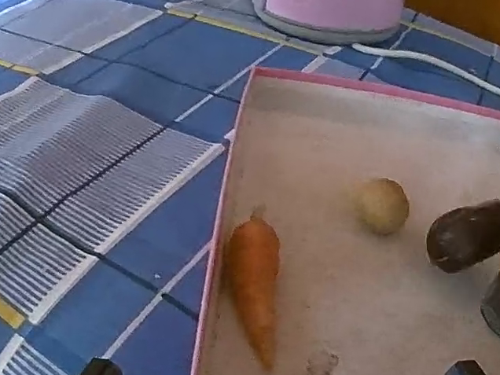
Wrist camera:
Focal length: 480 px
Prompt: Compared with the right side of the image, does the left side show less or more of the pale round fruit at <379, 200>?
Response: less

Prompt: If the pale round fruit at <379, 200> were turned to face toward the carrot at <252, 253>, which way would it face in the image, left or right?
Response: left

